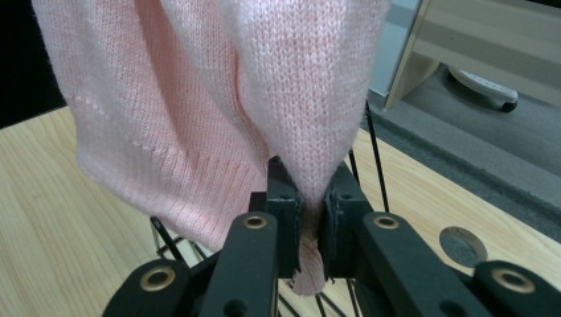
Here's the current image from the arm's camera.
Is pixel (343, 97) farther from the camera than pixel (98, 103), or is it the other way around?
(A) pixel (343, 97) (B) pixel (98, 103)
B
ok so pixel (408, 90) and pixel (213, 198), which one is further away from the camera in this shot
(A) pixel (408, 90) (B) pixel (213, 198)
A
what depth is pixel (400, 74) at
(A) 29.0 cm (B) 48.3 cm (C) 133.9 cm (D) 80.4 cm
C
How far is pixel (343, 97) away from pixel (213, 198)?
(A) 41.5 cm (B) 84.6 cm (C) 10.0 cm (D) 20.3 cm
C
Say the depth of pixel (323, 13).
(A) 6.7 cm (B) 4.5 cm (C) 10.1 cm
A
